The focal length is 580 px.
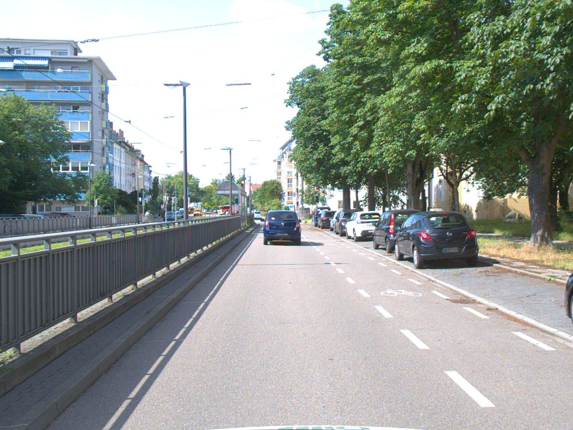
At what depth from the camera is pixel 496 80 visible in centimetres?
1305

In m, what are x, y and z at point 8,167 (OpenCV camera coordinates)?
(-24.87, -4.02, 52.09)

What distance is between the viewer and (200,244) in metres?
17.0

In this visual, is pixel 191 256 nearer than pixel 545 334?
No

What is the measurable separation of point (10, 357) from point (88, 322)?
63.7 inches

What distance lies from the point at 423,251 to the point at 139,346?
10.5 m

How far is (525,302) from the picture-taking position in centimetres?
981

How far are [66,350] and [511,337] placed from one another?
5.21 m

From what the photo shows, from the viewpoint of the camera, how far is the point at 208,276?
13.0 metres

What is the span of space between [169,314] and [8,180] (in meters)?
46.1

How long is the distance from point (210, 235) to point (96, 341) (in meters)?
13.6

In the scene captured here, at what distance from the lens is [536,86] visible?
11971 mm

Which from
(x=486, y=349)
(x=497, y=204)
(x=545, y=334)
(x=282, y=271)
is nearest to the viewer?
(x=486, y=349)

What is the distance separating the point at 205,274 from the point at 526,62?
7.79 metres

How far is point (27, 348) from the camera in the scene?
5.24m

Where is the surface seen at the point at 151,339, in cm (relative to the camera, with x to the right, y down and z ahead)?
(-159, 140, 683)

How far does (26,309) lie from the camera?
5.08 metres

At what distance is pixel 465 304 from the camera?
9.91 m

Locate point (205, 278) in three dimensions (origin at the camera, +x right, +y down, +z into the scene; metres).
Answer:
(-1.79, 1.34, 12.78)

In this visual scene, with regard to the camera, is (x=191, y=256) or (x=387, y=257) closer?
(x=191, y=256)

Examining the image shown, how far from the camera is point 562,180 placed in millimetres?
26633

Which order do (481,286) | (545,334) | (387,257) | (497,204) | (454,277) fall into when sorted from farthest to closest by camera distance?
1. (497,204)
2. (387,257)
3. (454,277)
4. (481,286)
5. (545,334)

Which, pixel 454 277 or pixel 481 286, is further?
pixel 454 277
